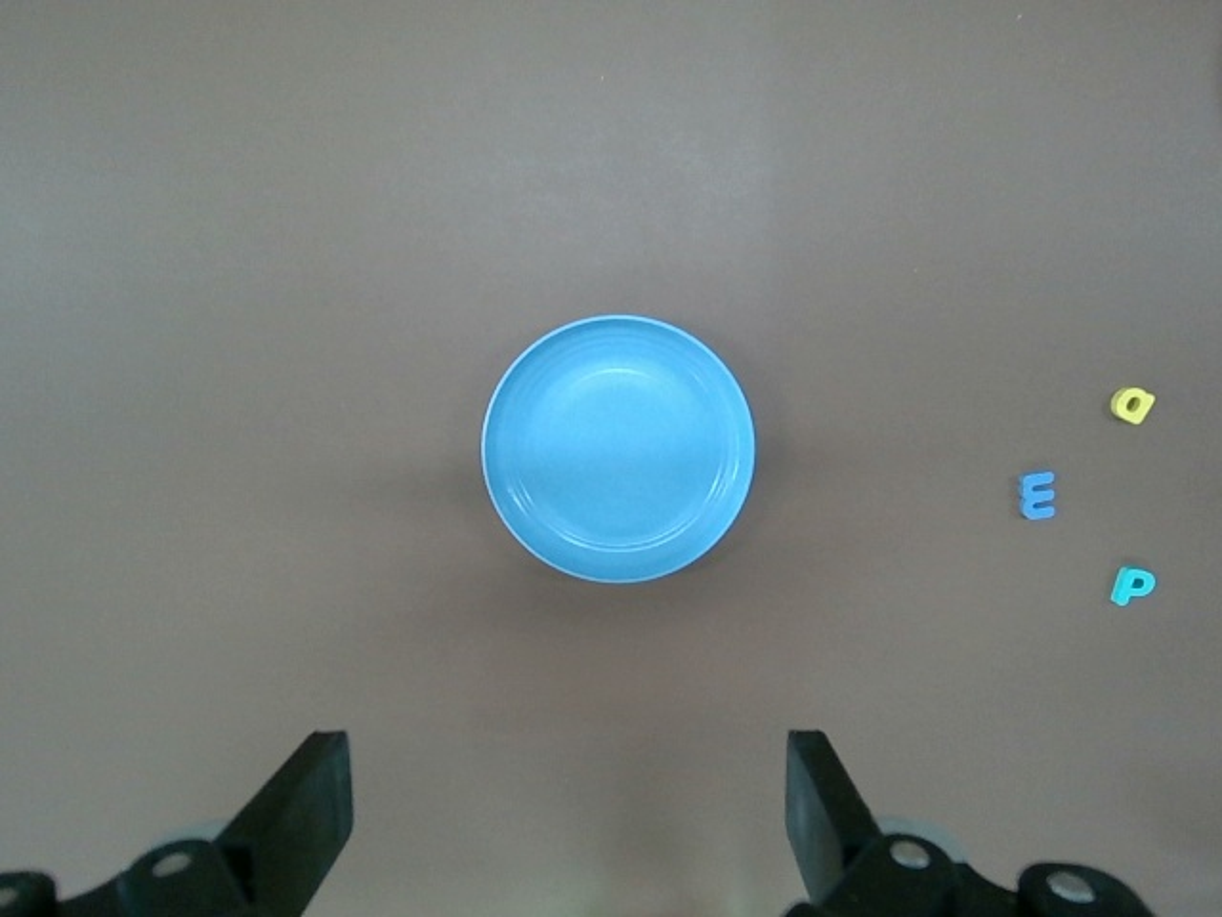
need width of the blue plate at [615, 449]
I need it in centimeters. about 19.8 centimeters
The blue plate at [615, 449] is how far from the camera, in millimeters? about 554 millimeters
